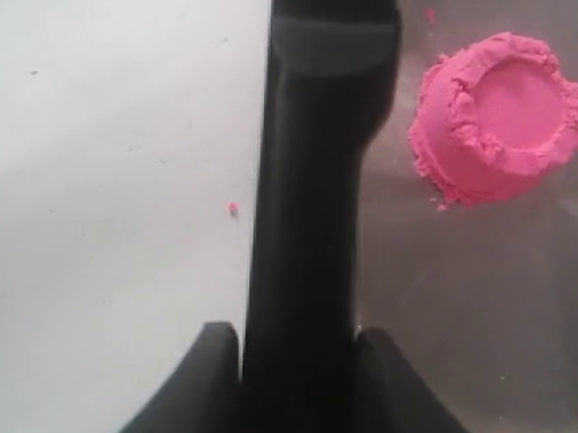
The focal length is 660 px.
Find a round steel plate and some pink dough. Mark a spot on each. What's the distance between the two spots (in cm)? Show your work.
Round steel plate: at (511, 300), depth ≈ 32.0 cm
Pink dough: at (502, 119), depth ≈ 30.1 cm
Difference in the image plane ≈ 8.5 cm
Depth difference = 32.0 - 30.1 = 1.9 cm
Distance = sqrt(difference in the image plane^2 + depth difference^2) = sqrt(8.5^2 + 1.9^2) = 8.7 cm
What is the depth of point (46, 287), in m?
0.31
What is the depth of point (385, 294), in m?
0.32
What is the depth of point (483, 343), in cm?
31.5
